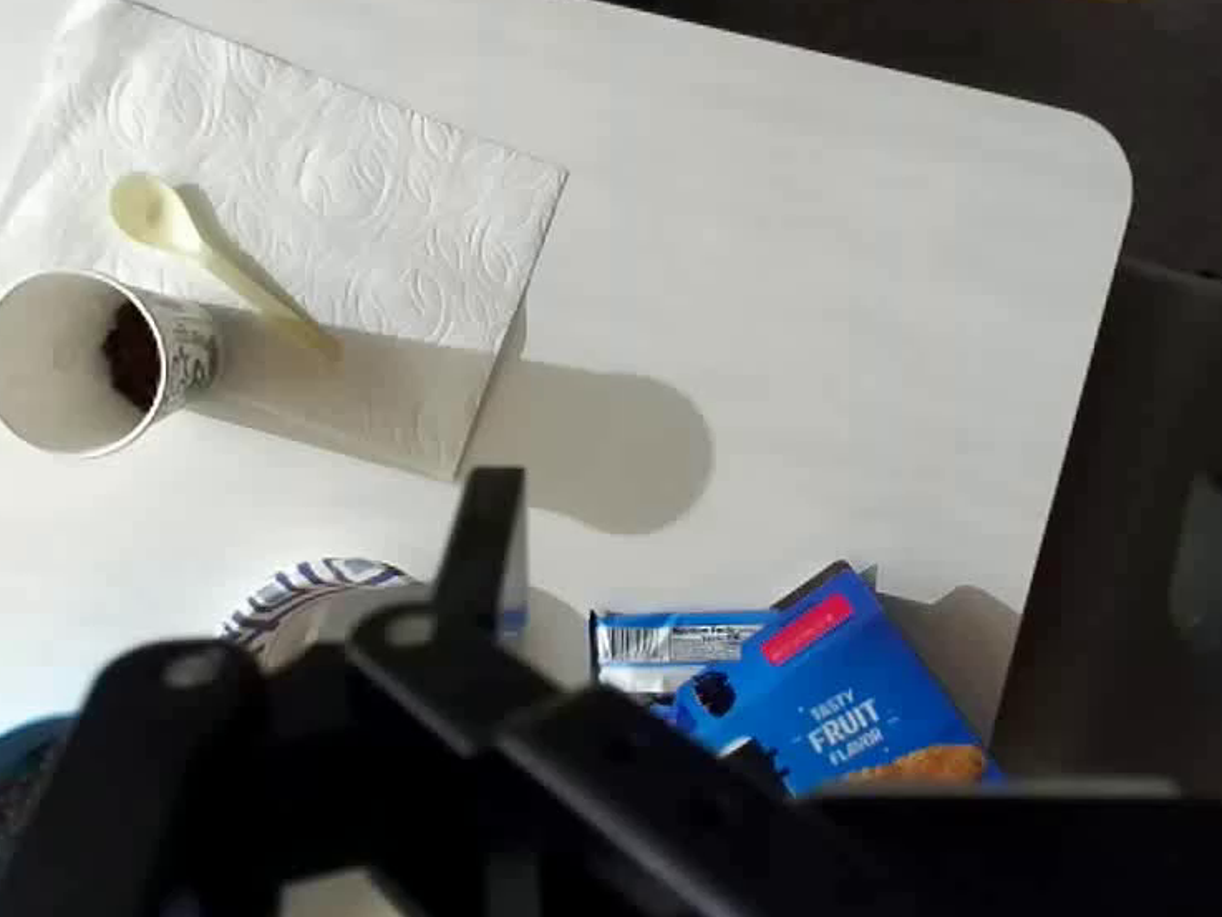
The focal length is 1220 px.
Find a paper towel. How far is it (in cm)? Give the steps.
Pixel: (344, 188)
Endpoints: (23, 149), (506, 335)
Size in the image = sqrt((506 - 23)^2 + (335 - 149)^2) = 518 px
Real size ≈ 28.3 cm
Depth = focal length * real size / size in the image = 1220 * 28.3 / 518 = 66.7 cm
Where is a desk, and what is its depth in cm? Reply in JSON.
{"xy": [795, 208], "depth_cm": 65.2}
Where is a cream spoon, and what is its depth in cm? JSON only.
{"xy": [155, 213], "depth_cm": 66.1}
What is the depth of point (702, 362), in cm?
66.0
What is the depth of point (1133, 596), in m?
1.113
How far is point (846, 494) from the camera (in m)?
0.663
